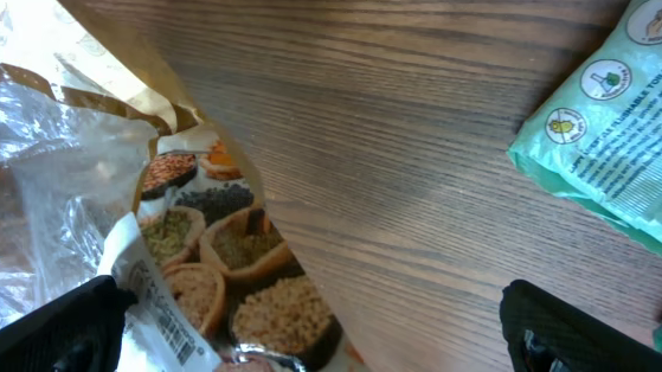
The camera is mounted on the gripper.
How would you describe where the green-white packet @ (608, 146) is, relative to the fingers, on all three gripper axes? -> Right: 94mm; up: 22mm; forward: 45mm.
